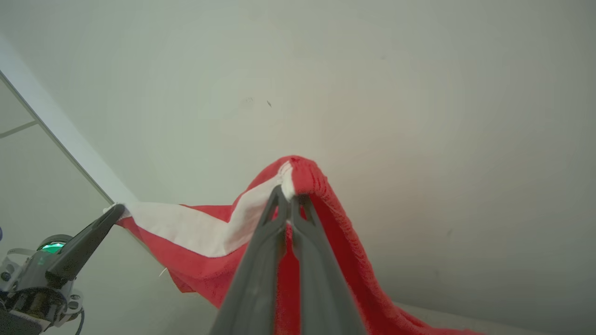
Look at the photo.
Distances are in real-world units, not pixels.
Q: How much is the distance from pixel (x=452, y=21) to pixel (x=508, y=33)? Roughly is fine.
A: Roughly 40 millimeters.
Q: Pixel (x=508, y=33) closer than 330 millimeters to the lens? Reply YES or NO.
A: YES.
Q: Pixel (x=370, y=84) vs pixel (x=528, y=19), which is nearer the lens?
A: Pixel (x=528, y=19).
